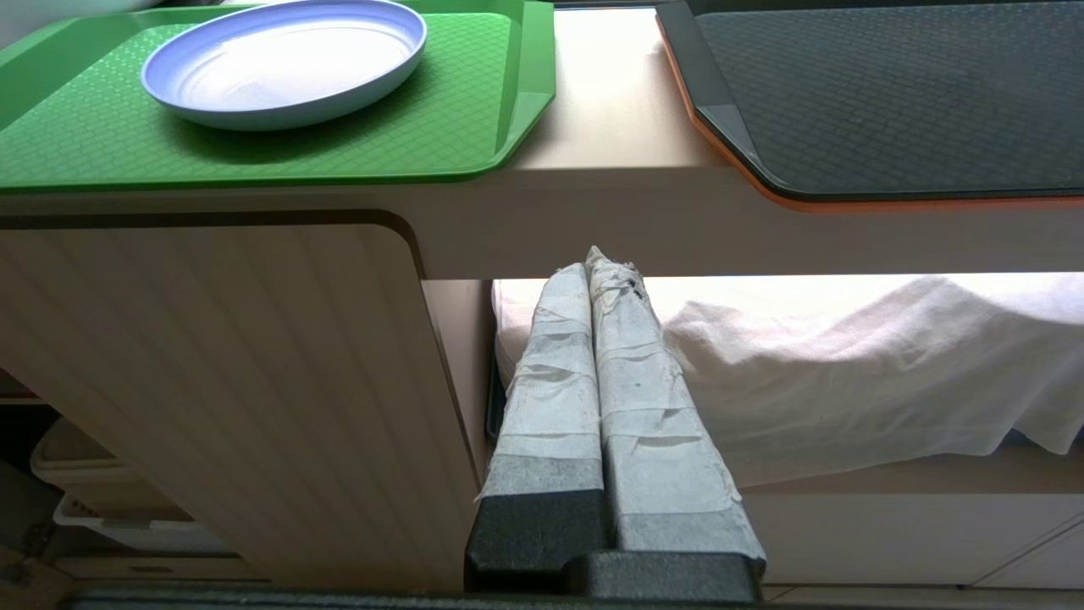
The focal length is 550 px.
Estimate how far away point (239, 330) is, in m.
0.438
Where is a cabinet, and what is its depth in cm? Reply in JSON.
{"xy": [211, 382], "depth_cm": 49.4}
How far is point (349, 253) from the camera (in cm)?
36.8
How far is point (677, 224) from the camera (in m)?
0.347
